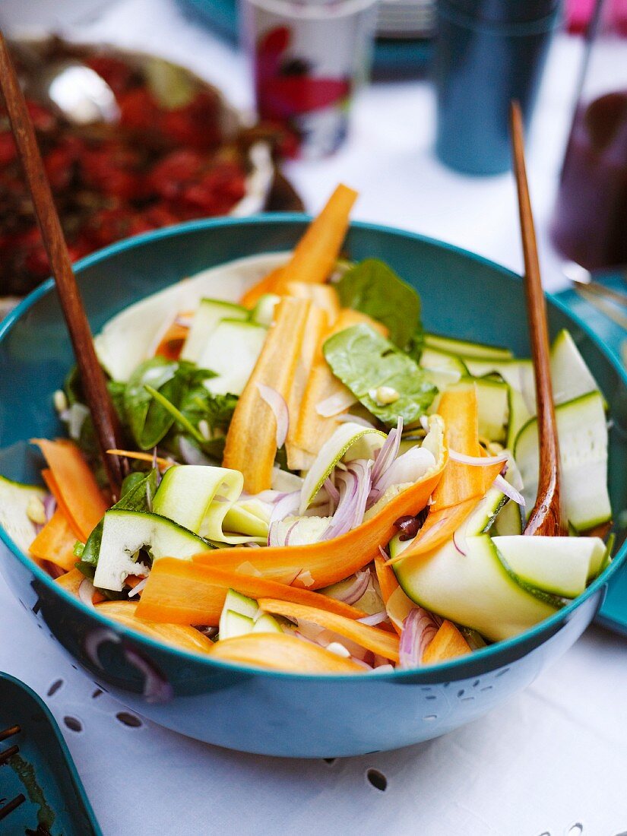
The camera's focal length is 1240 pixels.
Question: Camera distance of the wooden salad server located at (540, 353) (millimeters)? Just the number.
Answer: 580

